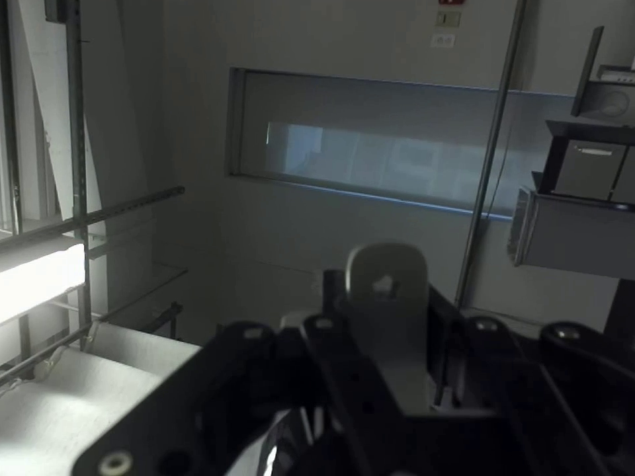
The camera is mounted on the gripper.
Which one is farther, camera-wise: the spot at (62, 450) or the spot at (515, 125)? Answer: spot at (515, 125)
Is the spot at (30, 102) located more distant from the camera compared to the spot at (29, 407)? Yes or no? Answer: yes
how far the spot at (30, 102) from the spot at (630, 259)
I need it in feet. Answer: 10.8
